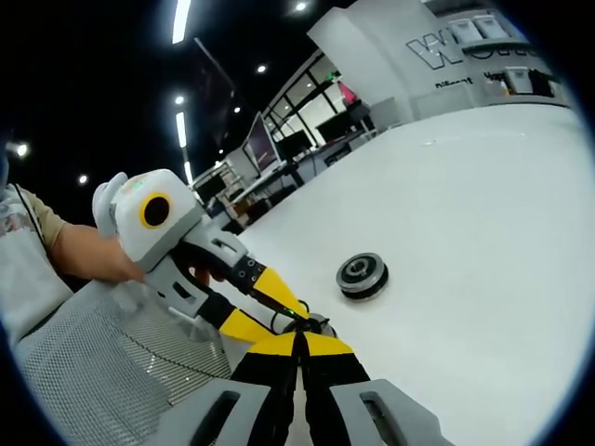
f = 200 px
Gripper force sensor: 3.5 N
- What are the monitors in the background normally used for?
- Displaying a computer's output
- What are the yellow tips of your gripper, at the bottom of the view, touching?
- They are close together near a small dark object, but it's hard to tell whether they are touching it.
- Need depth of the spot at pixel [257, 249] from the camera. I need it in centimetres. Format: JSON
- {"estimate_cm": 39.8}
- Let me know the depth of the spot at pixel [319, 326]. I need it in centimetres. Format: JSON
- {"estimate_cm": 12.9}
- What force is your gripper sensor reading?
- 3.5 N
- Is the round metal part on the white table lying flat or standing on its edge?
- It is lying flat on the table.
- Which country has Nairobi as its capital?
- Kenya
